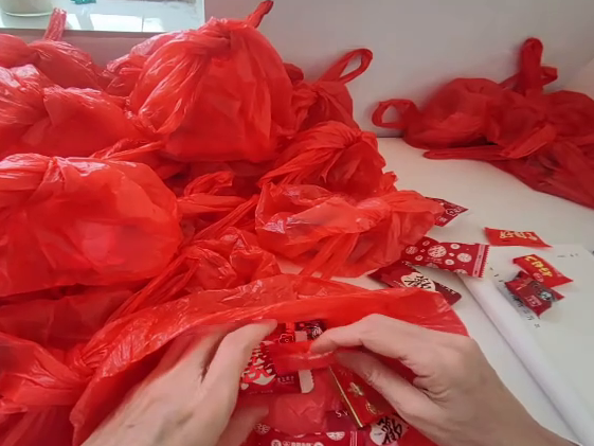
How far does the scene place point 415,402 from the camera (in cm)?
17.6

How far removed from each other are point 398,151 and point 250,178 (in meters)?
0.30

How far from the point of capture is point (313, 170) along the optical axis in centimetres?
35.4

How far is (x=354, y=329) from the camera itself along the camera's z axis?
19.2 centimetres

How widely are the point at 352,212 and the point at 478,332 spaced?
0.18m

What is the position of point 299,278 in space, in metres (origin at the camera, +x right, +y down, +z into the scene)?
(0.001, 0.059, 0.267)

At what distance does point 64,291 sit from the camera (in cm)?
21.5

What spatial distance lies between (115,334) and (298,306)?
0.11 meters

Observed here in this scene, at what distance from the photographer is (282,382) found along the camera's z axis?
22.6cm

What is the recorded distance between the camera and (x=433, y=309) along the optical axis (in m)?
0.24

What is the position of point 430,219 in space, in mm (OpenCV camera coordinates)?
(123, -3, 341)

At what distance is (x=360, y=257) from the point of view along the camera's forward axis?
0.32m

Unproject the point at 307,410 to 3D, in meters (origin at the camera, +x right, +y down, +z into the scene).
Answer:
(0.006, 0.170, 0.220)

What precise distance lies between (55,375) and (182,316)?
72mm

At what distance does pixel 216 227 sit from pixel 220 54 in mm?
177

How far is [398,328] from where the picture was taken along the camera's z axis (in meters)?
0.19

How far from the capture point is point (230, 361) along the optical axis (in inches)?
6.23

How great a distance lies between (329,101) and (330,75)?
0.06 m
